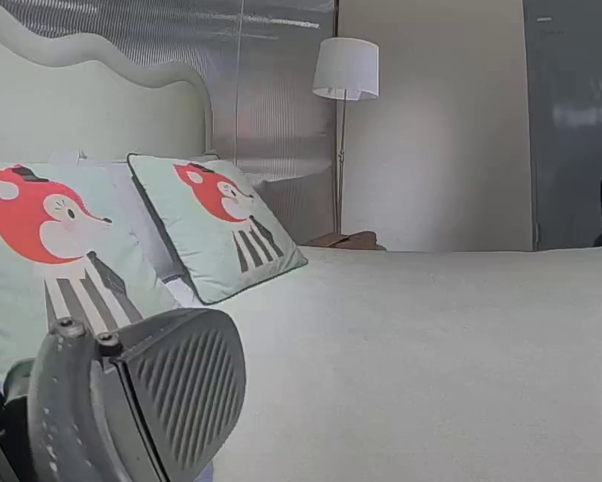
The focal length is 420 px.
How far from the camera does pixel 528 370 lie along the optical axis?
52.8cm

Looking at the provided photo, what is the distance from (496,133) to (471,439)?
8.305 ft

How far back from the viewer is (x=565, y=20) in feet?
7.009

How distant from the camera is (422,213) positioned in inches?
111.47

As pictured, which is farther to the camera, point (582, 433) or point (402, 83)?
point (402, 83)

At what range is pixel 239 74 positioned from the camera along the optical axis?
192.7cm

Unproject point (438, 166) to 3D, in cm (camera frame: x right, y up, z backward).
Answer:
(91.6, 49.0, -271.9)

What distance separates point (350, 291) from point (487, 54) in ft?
7.377

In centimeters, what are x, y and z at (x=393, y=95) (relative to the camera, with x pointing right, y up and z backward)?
(61.9, 99.7, -276.5)

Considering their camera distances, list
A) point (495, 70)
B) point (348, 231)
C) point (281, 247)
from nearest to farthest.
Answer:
1. point (281, 247)
2. point (495, 70)
3. point (348, 231)

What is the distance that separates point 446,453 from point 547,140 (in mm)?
2595

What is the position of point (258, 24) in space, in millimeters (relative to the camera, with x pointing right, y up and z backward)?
(-274, 1065, -2007)

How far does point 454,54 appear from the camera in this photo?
99.26 inches

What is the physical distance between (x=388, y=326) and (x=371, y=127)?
2328 millimetres

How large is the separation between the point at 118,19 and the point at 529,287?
4.727 ft

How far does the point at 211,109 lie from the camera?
1.673 meters

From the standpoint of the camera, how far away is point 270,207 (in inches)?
89.60

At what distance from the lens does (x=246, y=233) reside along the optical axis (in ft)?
3.649

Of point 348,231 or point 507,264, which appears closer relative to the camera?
point 507,264

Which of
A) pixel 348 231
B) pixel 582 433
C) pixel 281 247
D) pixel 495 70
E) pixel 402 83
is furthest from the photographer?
pixel 348 231

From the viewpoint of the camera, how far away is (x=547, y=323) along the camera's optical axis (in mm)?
662

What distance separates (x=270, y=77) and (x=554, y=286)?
1816 mm

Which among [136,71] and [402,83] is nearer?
[136,71]
